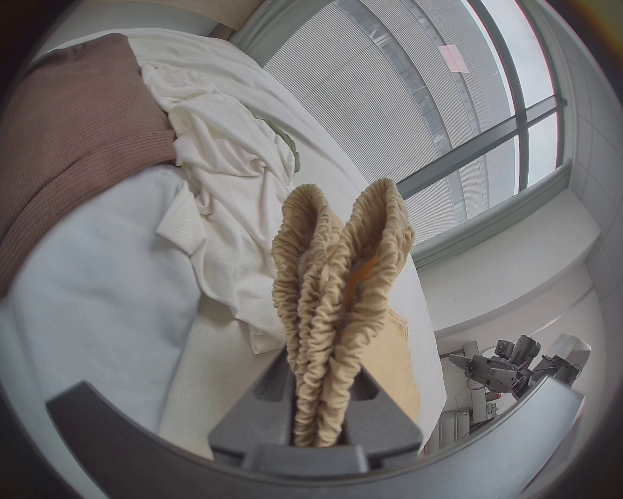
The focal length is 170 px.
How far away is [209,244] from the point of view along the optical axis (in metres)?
0.105

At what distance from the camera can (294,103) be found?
0.608m

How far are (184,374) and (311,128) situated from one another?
78.4cm

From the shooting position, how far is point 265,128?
205 millimetres

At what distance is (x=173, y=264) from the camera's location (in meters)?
0.088

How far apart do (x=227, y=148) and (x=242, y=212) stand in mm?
62

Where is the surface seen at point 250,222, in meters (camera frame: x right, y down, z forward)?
(-0.049, -0.023, 0.131)

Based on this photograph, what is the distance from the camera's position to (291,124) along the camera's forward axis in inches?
15.58

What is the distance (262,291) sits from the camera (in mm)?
140

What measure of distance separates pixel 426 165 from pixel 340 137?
0.766 meters

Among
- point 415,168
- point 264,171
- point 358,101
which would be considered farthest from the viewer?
point 415,168

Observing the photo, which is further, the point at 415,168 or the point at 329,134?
the point at 415,168

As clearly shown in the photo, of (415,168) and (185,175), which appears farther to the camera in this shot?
(415,168)

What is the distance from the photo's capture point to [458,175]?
3.462 ft

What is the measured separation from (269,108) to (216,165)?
371 millimetres

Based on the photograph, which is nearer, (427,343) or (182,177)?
(182,177)

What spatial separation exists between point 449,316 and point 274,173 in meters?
2.142

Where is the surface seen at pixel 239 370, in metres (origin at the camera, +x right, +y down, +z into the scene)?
(-0.055, 0.093, 0.107)

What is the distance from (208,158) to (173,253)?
0.080 metres

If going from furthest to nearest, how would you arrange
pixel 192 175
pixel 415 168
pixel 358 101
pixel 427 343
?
pixel 415 168 → pixel 358 101 → pixel 427 343 → pixel 192 175

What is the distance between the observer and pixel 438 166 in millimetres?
1066

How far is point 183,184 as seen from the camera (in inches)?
3.83

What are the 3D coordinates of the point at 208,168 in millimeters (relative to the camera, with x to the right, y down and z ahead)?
(-81, -64, 111)
